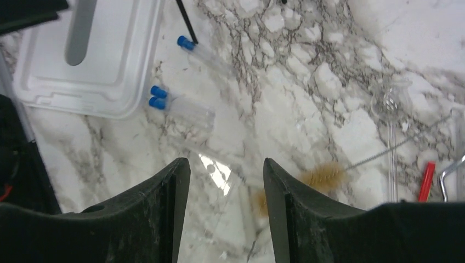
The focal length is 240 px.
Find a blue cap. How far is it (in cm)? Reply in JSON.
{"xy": [185, 43], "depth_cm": 28.2}
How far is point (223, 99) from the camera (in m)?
0.272
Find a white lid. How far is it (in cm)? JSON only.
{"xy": [94, 87], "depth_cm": 30.4}
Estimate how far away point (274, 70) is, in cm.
26.1
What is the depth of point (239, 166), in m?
0.259
